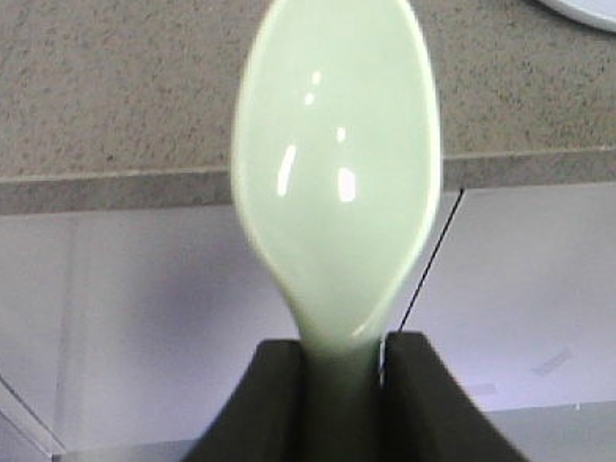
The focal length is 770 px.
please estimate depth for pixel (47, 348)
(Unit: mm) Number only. 724
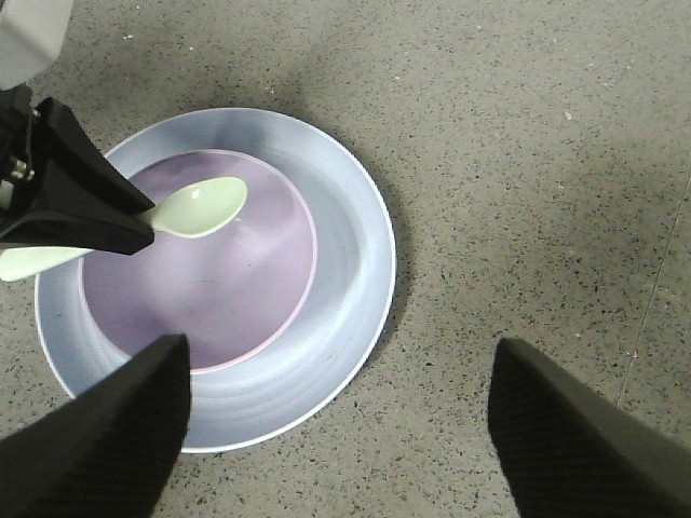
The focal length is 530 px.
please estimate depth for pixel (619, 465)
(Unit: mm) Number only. 72
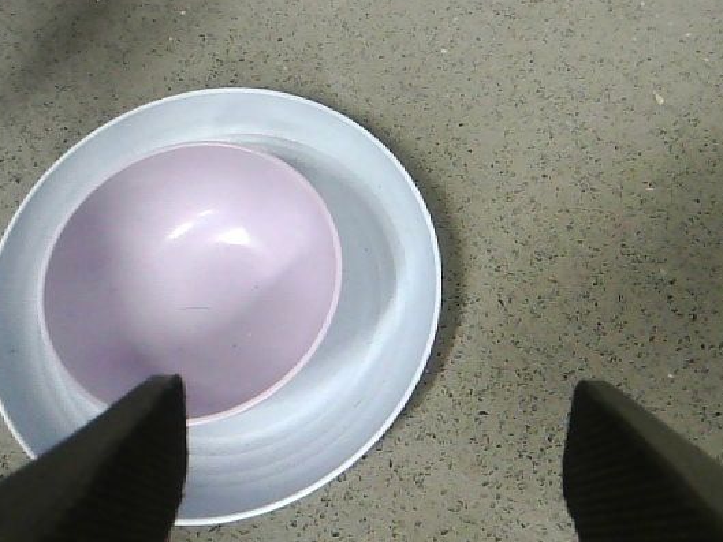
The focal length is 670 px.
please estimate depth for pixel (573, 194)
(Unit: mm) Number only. 374
